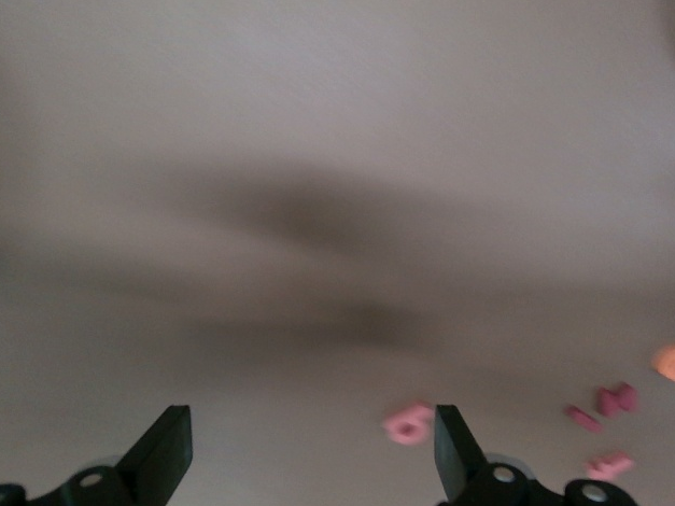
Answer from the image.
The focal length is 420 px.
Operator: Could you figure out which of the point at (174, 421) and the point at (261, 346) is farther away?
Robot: the point at (261, 346)
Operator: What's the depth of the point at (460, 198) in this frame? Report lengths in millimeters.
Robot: ~254 mm
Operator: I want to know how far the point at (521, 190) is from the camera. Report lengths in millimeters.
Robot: ~255 mm
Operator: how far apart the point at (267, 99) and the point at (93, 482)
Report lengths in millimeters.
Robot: ~192 mm
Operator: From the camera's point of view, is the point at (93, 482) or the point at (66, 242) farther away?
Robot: the point at (66, 242)
